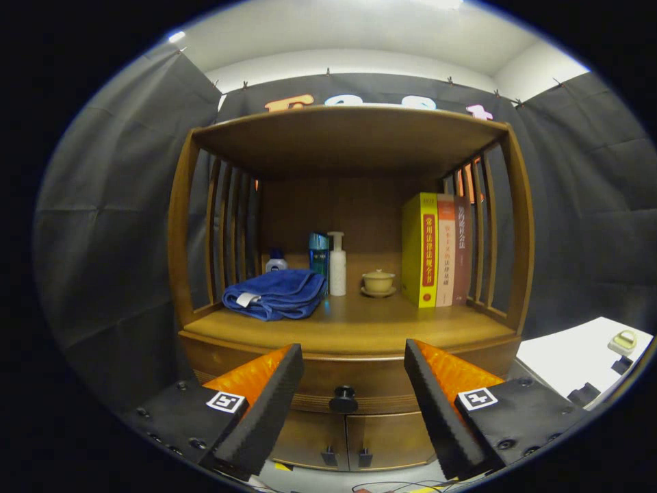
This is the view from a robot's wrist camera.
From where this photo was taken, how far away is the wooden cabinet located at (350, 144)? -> 42.9 centimetres.
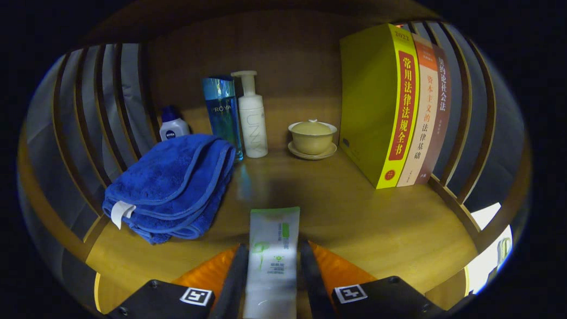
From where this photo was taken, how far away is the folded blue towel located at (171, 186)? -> 16.0 centimetres.
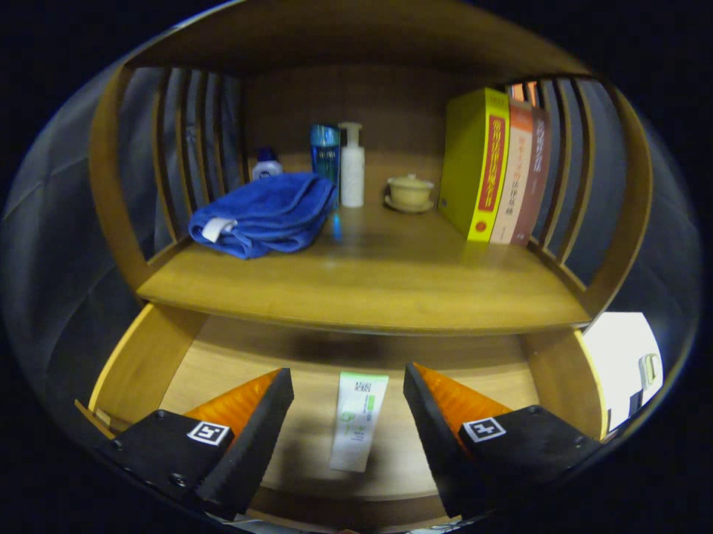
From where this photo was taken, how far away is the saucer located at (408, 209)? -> 44.0 centimetres.
